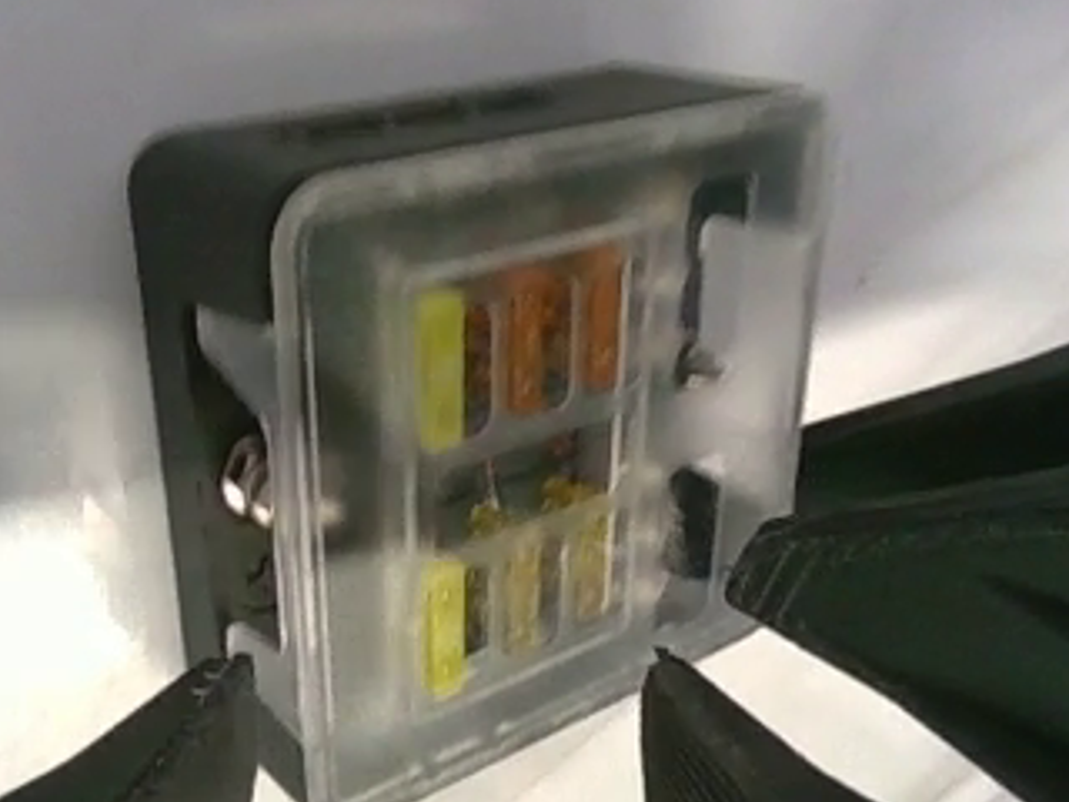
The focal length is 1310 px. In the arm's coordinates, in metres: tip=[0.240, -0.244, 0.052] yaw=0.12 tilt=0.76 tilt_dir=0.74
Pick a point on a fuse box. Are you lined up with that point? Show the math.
Fuse box: at (499, 426)
Going straight down, the gripper lands at: (327, 618)
Error right in the picture ≈ 0.028 m
Error up in the picture ≈ 0.018 m
Picture right, in the arm's axes = (cos(yaw), sin(yaw)) = (cos(0.12), sin(0.12)) = (0.993, 0.120)
Picture up, in the arm's axes = (-sin(yaw), cos(yaw)) = (-0.120, 0.993)
Move = error right × picture right + error up × picture up = 0.028 × (0.993, 0.120) + 0.018 × (-0.120, 0.993) = (0.026, 0.021) m
Target = tip + move = (0.240, -0.244) + (0.026, 0.021) = (0.266, -0.223) m
Length of the move = √(0.026² + 0.021²) = 0.033 m
Lined up (within 0.02 m)? 0.033 ≥ 0.02, so no
